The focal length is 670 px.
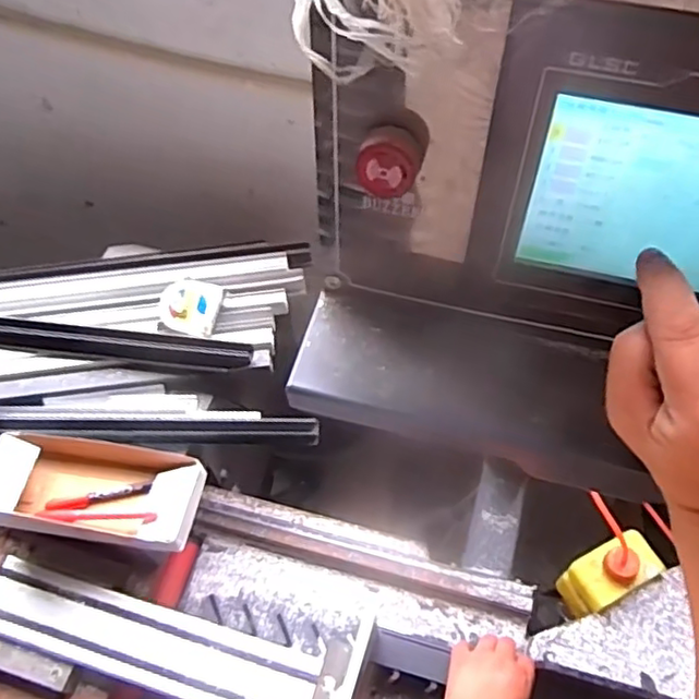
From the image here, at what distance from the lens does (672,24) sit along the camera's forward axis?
9.55 inches

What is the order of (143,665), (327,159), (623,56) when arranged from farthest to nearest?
1. (143,665)
2. (327,159)
3. (623,56)

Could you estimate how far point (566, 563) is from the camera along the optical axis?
2.624 ft

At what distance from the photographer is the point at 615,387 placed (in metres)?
0.29

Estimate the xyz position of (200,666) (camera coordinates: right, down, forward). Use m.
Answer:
(-0.153, 0.326, 0.672)

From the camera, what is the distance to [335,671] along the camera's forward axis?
2.077 ft

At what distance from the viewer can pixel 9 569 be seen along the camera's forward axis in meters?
0.73

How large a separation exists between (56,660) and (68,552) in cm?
11.2

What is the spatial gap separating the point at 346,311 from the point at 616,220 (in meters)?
0.16

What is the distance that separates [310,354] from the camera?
386mm

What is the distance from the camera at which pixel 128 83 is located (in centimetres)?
104.6

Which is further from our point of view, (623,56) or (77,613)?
(77,613)

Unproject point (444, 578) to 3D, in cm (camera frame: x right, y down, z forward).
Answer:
(11.1, 26.8, 76.0)

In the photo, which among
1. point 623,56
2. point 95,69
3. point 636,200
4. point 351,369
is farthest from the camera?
point 95,69

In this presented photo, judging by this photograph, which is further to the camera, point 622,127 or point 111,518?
point 111,518

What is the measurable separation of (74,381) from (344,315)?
1.704 ft

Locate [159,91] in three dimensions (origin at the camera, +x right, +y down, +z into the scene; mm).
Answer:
(-281, -382, 1061)

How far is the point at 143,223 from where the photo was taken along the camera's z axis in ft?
3.88

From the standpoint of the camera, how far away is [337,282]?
1.305 feet

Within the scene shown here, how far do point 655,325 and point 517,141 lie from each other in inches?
3.80

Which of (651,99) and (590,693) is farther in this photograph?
(590,693)

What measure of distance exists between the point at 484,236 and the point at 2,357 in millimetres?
672

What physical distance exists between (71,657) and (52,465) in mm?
204
